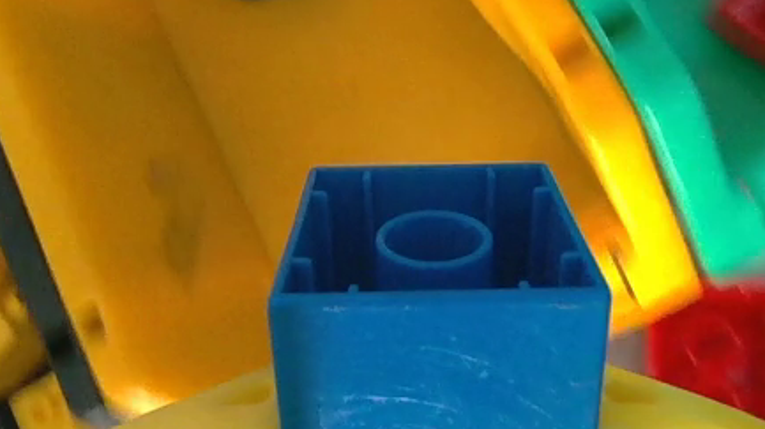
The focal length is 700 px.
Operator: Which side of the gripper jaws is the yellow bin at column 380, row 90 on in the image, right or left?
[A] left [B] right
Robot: A
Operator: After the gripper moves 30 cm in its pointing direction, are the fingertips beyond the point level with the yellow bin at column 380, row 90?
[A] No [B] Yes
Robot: B
